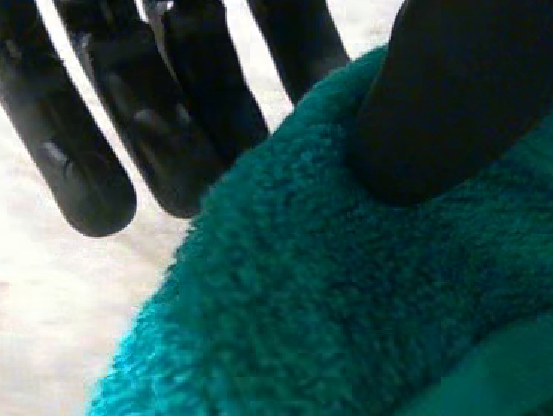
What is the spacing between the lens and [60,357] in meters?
0.619

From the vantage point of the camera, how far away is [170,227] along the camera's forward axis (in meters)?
0.700

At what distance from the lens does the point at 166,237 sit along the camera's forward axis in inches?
27.23

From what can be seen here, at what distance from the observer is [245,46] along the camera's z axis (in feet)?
2.744

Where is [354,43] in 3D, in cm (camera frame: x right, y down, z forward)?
(11.1, -23.7, 85.3)

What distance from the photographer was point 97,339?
2.066ft

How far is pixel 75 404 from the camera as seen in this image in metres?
0.597

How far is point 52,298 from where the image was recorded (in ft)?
2.131

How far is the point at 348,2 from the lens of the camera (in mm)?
893

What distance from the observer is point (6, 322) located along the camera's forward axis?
0.634 metres
